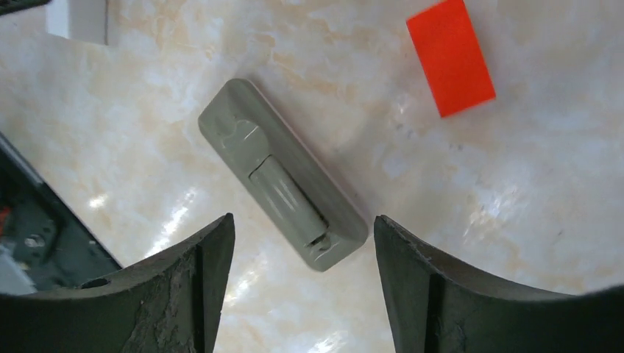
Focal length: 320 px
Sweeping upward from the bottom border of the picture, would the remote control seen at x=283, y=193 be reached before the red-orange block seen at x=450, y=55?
Yes
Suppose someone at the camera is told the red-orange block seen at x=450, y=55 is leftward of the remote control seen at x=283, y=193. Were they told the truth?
No
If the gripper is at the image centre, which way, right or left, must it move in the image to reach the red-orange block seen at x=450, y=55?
Right
